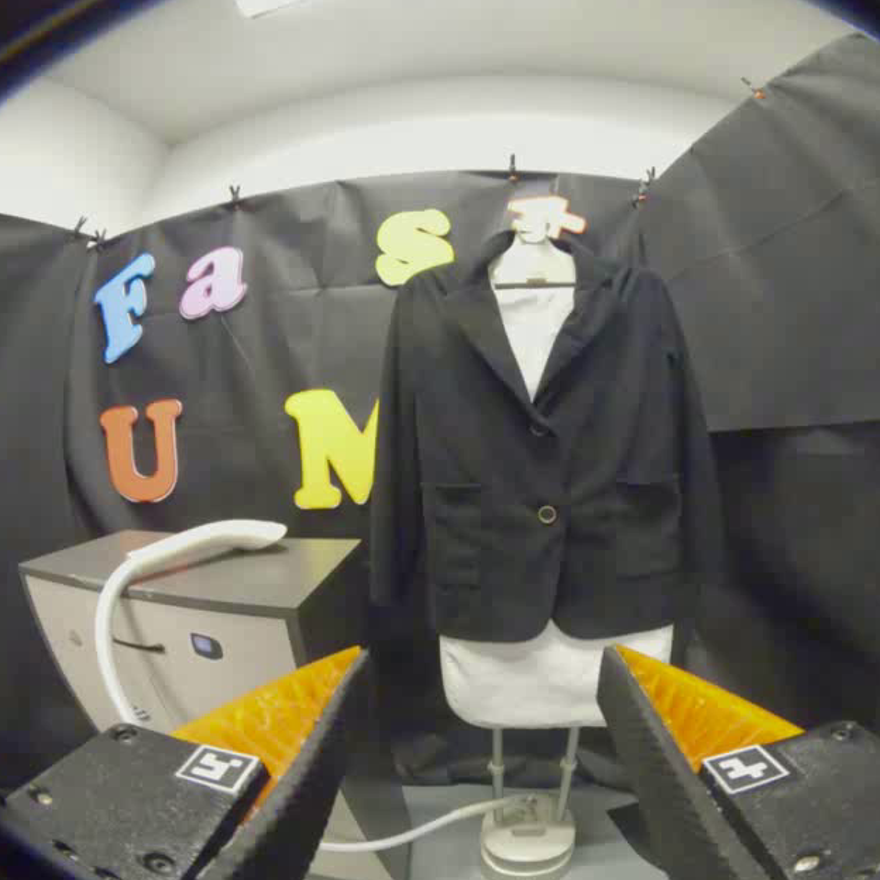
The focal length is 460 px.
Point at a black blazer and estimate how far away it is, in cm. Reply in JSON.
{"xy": [546, 490], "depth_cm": 58.7}
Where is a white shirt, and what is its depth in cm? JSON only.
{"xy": [515, 684], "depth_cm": 60.2}
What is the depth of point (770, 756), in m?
0.06
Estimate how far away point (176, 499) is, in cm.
101.9
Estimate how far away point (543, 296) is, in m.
0.60
